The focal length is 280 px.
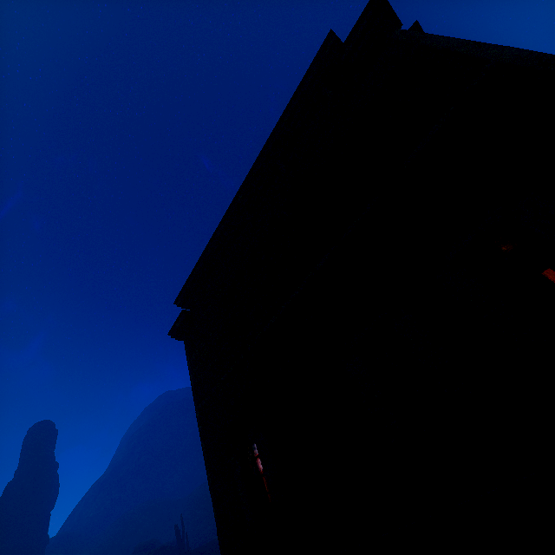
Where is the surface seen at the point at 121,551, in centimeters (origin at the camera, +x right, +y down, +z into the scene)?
(-3204, 5632, 5712)

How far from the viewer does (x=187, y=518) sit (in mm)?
58531

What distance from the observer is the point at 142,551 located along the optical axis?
4862cm

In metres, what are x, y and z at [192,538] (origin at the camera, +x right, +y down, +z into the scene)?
(-16.07, 49.70, 52.75)

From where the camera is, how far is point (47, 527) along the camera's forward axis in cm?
5347

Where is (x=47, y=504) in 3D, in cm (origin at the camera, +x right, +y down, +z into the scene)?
(-4543, 4474, 5475)

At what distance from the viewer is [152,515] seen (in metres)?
63.9

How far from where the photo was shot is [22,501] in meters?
52.8

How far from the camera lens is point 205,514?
182 feet

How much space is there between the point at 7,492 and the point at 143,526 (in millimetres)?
27496

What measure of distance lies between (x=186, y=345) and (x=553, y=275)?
9.74m

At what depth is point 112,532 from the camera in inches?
2458

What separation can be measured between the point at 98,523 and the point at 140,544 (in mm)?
36972

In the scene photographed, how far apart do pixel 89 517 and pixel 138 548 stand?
137 ft

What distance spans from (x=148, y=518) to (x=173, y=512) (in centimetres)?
539

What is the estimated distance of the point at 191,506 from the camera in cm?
6025

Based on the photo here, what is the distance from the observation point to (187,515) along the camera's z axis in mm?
59188
